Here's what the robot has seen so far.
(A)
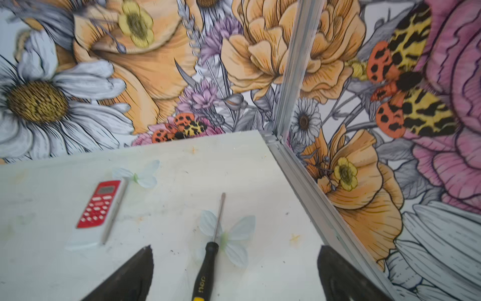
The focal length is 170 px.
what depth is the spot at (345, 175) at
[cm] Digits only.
35.7

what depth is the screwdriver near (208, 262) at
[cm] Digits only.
25.0

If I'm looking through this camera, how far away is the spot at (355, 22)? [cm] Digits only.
28.9

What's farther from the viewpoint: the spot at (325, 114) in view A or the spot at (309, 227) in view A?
spot at (325, 114) in view A

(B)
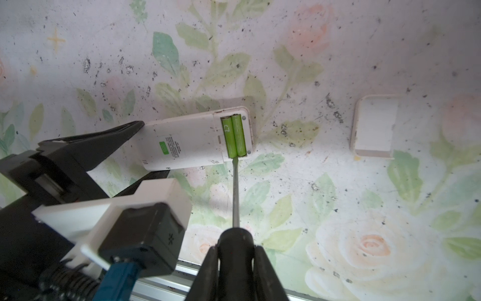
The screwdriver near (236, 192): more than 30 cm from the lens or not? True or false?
False.

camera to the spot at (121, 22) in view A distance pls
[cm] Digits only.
30.7

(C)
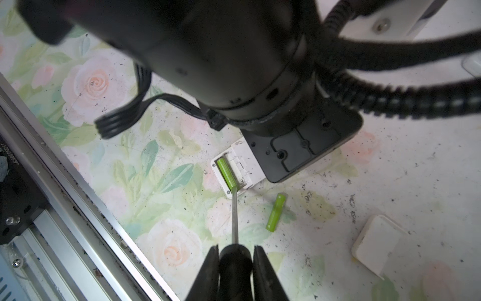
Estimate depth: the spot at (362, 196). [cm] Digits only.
20.6

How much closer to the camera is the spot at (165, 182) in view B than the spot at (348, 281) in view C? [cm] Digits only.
7.9

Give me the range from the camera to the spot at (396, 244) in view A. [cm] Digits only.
27.8

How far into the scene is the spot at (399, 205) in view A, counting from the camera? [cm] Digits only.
26.5

